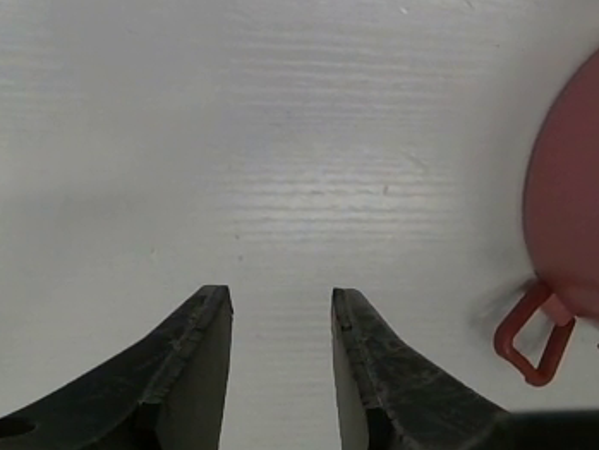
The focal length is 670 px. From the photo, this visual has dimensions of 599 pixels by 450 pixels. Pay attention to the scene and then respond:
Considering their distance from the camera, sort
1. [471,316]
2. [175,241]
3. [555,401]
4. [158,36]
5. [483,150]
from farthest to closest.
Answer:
[555,401] → [471,316] → [483,150] → [175,241] → [158,36]

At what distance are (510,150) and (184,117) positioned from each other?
12.7cm

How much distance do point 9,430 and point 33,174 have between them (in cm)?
16.0

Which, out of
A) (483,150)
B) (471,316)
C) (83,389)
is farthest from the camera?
(471,316)

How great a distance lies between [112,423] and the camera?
0.249 ft

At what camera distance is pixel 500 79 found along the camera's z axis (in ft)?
0.82

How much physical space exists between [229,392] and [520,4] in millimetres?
184

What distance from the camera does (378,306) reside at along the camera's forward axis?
27.1cm

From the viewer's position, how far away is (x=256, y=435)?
0.28 meters

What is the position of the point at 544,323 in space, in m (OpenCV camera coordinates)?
(0.109, 0.044, 0.296)

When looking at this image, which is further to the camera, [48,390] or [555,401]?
[555,401]

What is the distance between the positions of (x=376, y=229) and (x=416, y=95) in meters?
0.05

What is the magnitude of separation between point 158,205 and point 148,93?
0.126 ft

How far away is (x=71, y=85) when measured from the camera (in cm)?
21.3

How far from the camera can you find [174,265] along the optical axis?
242mm

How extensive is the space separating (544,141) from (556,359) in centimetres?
9.7

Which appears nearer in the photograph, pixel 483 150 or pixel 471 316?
pixel 483 150

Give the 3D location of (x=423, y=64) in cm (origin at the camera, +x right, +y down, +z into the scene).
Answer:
(4.5, -5.8, 24.1)

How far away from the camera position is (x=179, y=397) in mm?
90

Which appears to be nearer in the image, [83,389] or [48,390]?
[83,389]

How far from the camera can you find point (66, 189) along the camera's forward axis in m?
0.22

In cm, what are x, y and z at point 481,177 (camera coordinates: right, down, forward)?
(7.2, -1.9, 26.4)

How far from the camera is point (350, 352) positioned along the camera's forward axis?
0.10 metres
